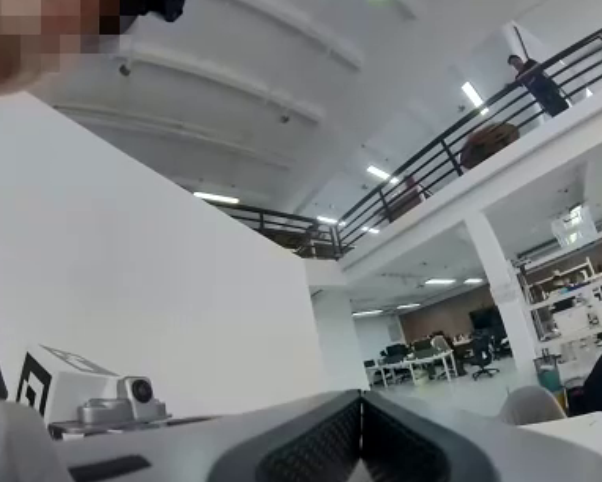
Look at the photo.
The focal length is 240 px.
camera-to-spot at pixel (x=487, y=145) distance (m): 2.43
measured depth of the spot at pixel (x=481, y=205) (m): 2.13
distance camera to the spot at pixel (x=345, y=90) (m): 4.51
the spot at pixel (x=240, y=268) depth (m): 1.60
nearer item, the spot at pixel (x=249, y=325) vs the spot at pixel (x=438, y=292): spot at pixel (x=249, y=325)
estimated depth of the spot at pixel (x=262, y=144) (m): 5.63
